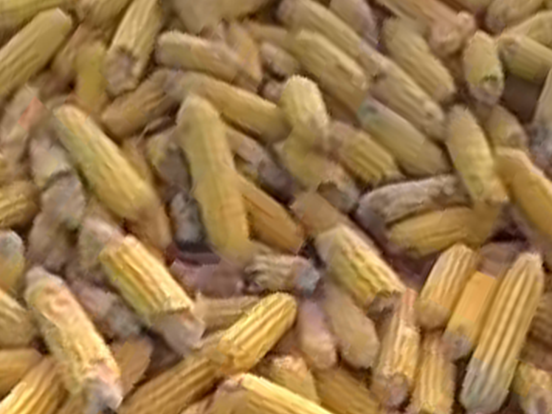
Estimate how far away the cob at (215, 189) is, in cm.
132.0
